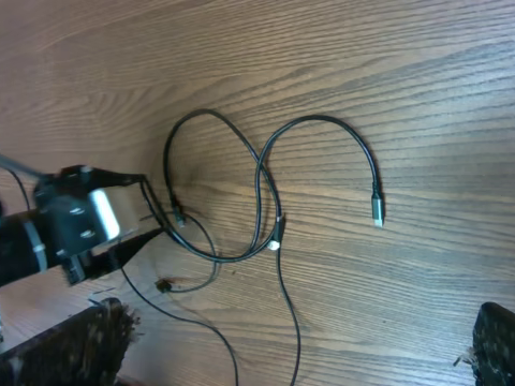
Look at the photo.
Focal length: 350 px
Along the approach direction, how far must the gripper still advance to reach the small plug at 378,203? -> 222 mm
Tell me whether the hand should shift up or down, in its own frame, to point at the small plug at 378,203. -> down
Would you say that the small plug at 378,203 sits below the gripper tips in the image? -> no
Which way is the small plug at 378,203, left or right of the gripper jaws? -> right
